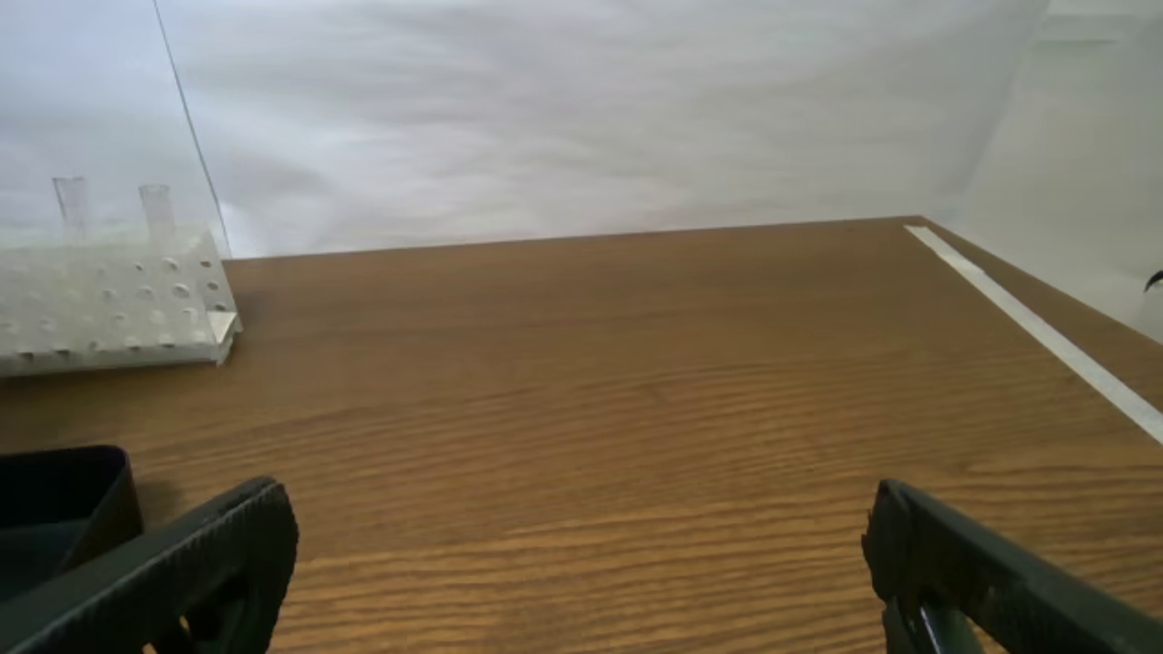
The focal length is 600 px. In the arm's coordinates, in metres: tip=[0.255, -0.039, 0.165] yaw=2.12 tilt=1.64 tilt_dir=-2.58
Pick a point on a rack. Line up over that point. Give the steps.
Rack: pixel (109, 298)
Spot straight below the gripper: below the picture
Gap right in the picture ~ -0.340 m
Gap up in the picture ~ 0.262 m
Picture right, in the arm's axes = (cos(yaw), sin(yaw)) = (cos(2.12), sin(2.12)) = (-0.522, 0.853)
Picture up, in the arm's axes = (-sin(yaw), cos(yaw)) = (-0.853, -0.522)
Move = gap right * picture right + gap up * picture up = -0.340 * (-0.522, 0.853) + 0.262 * (-0.853, -0.522) = (-0.046, -0.427) m
Goal = tip + move = (0.255, -0.039) + (-0.046, -0.427) = (0.209, -0.466) m
Length of the move = sqrt((-0.046)**2 + (-0.427)**2) = 0.429 m
Lined up already (within 0.02 m)? 0.429 >= 0.02, so no
